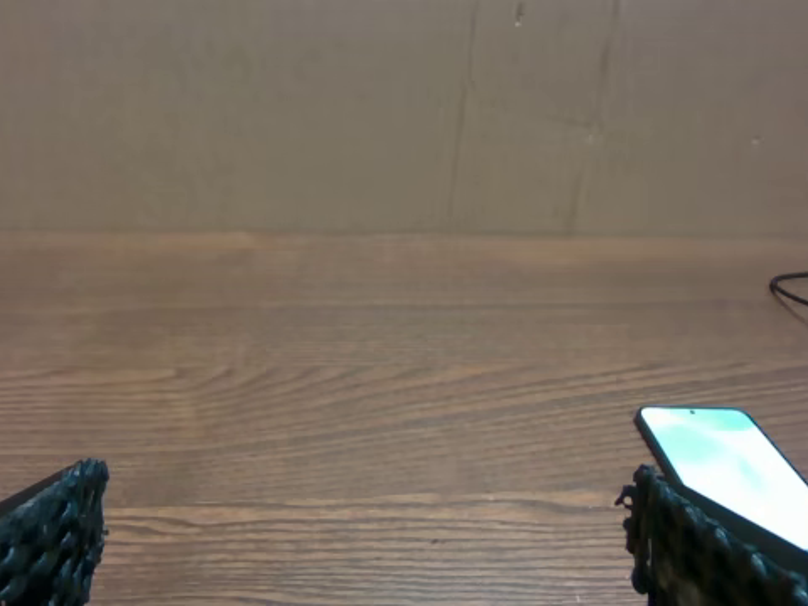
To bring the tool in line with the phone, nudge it right.
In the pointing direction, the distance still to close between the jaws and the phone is 18.6 cm.
